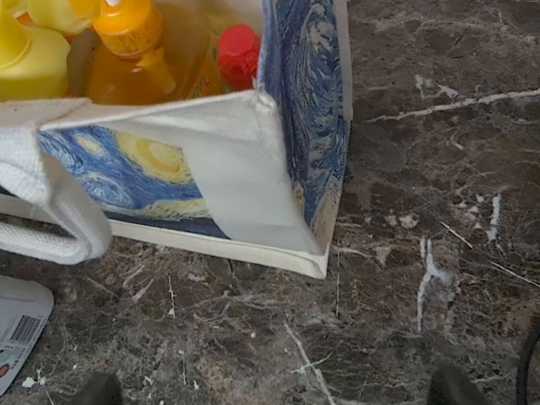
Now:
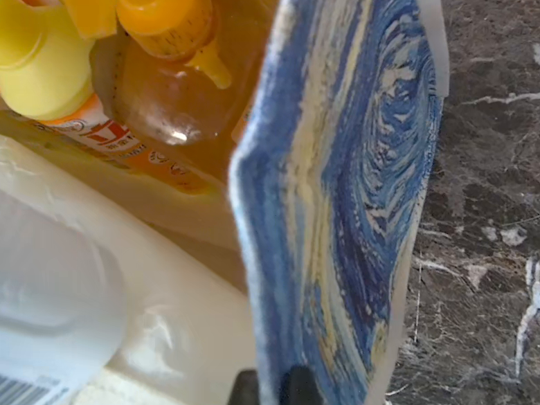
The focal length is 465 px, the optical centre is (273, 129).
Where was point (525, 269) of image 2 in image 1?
[419, 245]
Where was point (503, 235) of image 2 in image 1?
[401, 220]
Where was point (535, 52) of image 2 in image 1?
[416, 81]
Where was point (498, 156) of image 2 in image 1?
[393, 160]
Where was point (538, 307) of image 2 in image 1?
[432, 274]
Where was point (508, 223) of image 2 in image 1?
[404, 211]
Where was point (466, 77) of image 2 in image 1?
[366, 102]
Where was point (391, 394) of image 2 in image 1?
[319, 363]
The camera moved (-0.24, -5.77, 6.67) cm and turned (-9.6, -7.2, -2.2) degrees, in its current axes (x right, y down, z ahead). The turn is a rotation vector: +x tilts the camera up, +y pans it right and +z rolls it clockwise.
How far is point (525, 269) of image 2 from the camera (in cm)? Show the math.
Same point in image 1: (419, 245)
Lens distortion: small, but non-square pixels can throw off triangulation
Estimated depth ~ 32.0 cm
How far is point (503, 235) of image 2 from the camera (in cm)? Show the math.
Same point in image 1: (401, 220)
Lens distortion: small, but non-square pixels can throw off triangulation
Estimated depth ~ 33.0 cm
